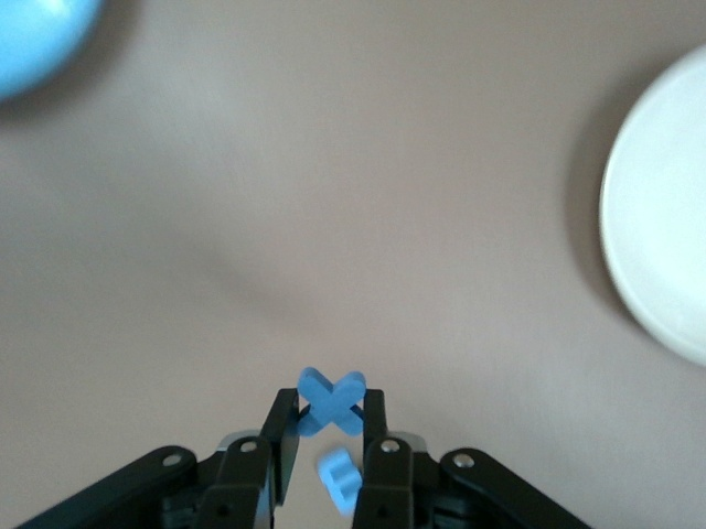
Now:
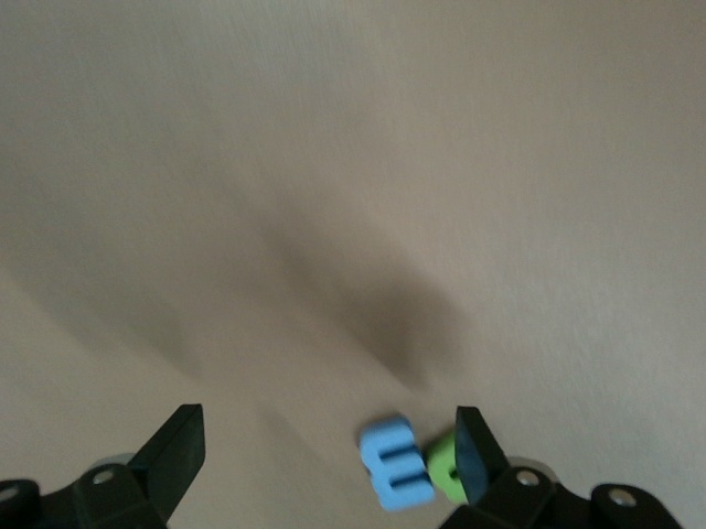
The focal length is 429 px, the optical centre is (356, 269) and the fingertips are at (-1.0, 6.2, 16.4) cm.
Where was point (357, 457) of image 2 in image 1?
[316, 478]
